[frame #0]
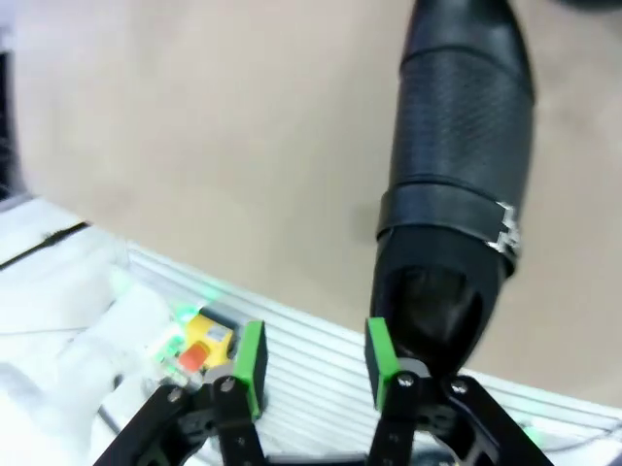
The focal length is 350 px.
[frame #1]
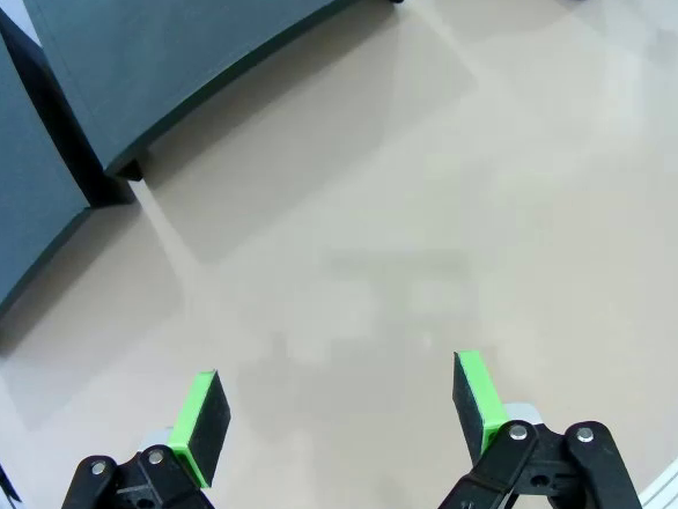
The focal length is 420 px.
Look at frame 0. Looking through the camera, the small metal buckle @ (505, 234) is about 6.0 inches away.
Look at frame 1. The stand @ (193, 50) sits 7.9 inches from the camera.
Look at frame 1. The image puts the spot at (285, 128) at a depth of 10.5 inches.
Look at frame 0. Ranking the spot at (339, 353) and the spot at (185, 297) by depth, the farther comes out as the spot at (185, 297).
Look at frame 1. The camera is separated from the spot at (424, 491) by 9.1 inches.
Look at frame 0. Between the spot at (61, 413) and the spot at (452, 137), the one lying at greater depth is the spot at (61, 413).
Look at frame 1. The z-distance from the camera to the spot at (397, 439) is 9.3 inches.
